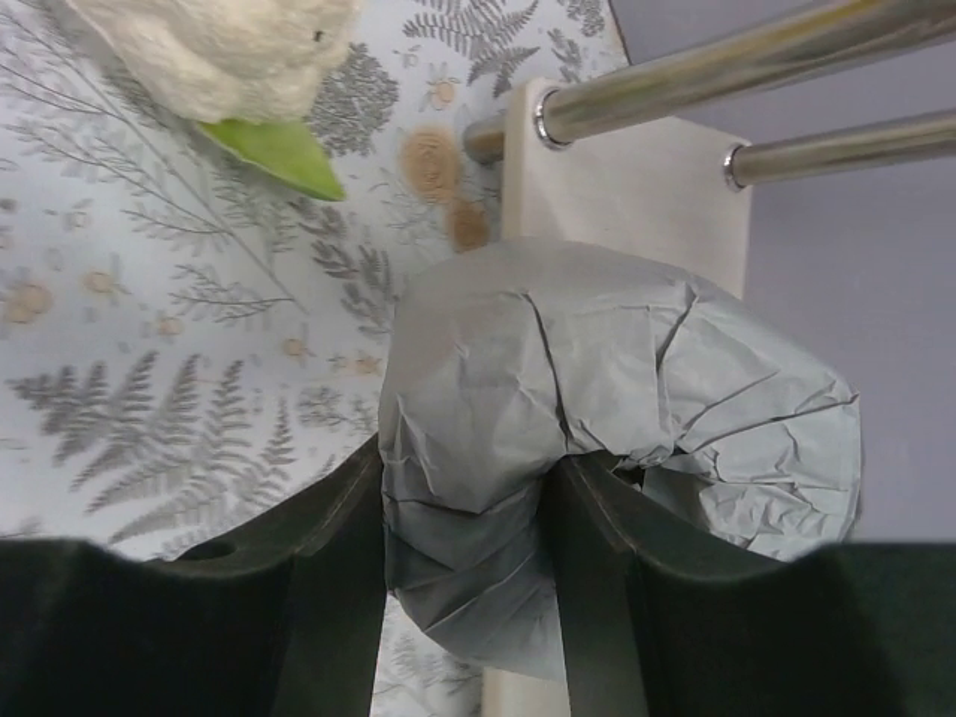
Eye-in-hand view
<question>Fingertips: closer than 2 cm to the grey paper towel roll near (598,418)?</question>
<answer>No.</answer>
